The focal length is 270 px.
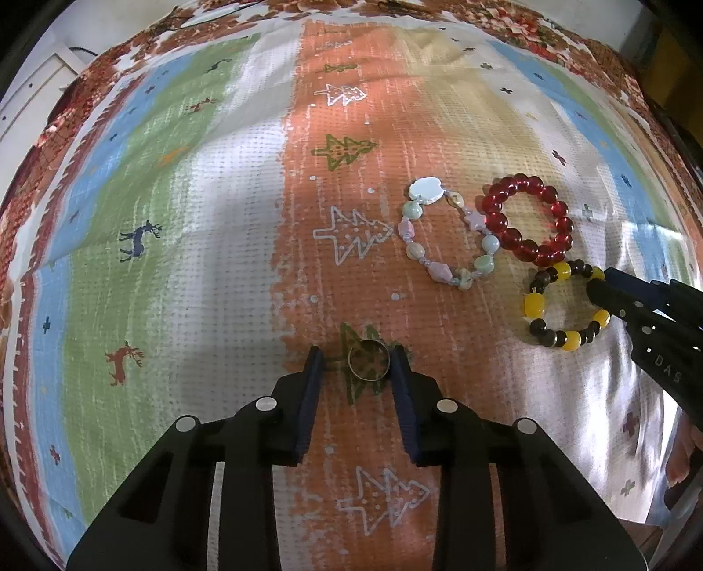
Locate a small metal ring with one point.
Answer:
(369, 363)

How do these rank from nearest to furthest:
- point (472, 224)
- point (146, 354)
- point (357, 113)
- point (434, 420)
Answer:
point (434, 420)
point (146, 354)
point (472, 224)
point (357, 113)

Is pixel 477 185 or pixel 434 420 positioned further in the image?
pixel 477 185

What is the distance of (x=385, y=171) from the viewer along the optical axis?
0.515 ft

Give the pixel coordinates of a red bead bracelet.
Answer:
(527, 219)

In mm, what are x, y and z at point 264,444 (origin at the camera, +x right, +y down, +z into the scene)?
(-26, 43, 64)

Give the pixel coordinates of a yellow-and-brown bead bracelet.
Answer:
(567, 305)

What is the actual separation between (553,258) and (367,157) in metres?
0.136

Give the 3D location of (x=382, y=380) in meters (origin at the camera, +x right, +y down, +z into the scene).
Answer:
(0.012, 0.041, 0.118)

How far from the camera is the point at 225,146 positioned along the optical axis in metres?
0.159

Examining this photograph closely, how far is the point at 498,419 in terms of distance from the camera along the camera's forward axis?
0.110 metres

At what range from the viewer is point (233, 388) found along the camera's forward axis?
0.364ft

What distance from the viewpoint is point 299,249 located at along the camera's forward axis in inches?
5.43

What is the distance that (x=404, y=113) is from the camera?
0.179 meters

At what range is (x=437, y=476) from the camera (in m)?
0.101

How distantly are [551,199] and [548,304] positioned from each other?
8.1 cm

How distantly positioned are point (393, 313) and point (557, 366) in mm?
103

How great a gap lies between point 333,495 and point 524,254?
0.164m

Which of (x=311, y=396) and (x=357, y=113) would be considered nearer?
(x=311, y=396)

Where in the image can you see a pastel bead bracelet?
(446,235)

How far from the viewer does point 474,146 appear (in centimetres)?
16.6

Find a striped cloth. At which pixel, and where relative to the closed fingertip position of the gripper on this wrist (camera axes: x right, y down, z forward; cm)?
(198, 219), offset (-9.6, -7.8, 1.1)
